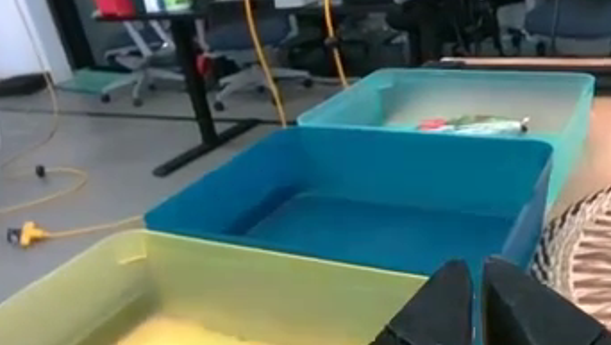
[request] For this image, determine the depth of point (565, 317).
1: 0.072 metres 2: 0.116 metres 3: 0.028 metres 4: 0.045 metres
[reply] 1
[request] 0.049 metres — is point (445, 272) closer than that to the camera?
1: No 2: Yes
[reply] 1
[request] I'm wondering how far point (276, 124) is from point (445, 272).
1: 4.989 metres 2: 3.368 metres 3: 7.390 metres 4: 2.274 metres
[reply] 2
